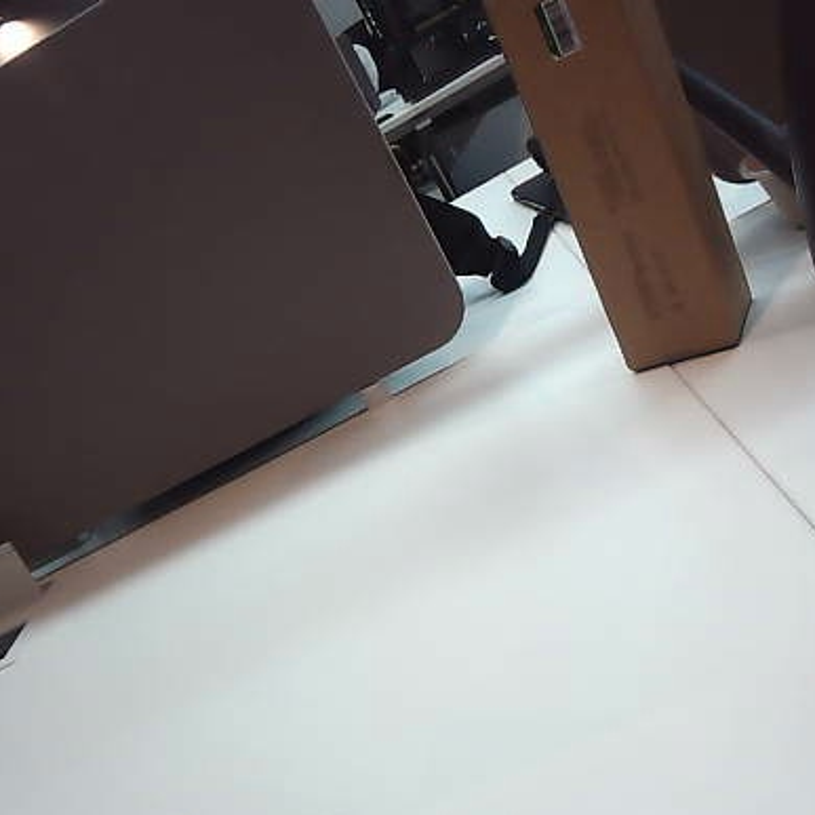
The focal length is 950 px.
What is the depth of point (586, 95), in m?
0.526
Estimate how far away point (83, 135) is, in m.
0.700
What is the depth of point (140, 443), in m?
0.814
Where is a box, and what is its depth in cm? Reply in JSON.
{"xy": [592, 62], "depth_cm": 51.5}
